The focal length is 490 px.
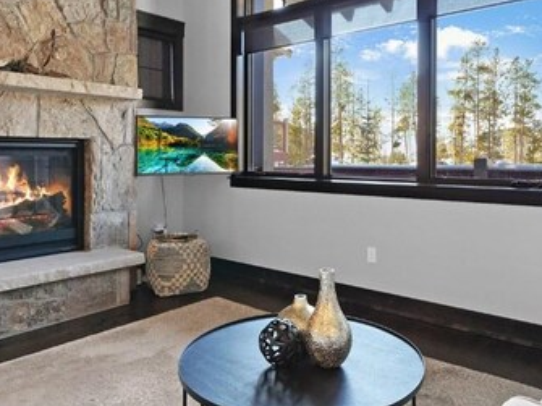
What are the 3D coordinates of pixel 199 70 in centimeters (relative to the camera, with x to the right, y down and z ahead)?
(-69, -130, 475)

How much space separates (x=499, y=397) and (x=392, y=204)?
1.46 meters

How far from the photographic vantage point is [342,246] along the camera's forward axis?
12.4 feet

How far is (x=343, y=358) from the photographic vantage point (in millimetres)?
1679

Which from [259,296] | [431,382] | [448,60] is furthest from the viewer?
[259,296]

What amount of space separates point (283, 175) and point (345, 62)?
3.66 feet

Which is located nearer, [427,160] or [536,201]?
[536,201]

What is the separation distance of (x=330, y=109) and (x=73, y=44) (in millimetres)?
2004

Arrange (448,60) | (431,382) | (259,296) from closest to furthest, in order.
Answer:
(431,382) < (448,60) < (259,296)

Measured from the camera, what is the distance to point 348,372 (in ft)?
5.43

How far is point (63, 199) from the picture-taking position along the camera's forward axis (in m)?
3.77

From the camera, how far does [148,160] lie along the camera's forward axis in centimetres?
396

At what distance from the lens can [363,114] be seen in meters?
3.80

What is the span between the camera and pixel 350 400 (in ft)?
4.86

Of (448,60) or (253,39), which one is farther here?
(253,39)

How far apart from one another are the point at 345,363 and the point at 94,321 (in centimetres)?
227

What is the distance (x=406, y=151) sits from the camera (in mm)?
3556

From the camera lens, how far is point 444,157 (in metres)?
3.31

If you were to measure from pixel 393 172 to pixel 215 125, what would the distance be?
1537 mm

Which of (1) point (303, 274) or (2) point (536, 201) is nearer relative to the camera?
(2) point (536, 201)

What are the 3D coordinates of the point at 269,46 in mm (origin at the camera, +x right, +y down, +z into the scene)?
(-10, -1385, 4236)

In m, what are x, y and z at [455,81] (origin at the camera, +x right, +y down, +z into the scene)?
(1.24, -0.82, 3.21)

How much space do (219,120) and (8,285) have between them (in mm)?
1972
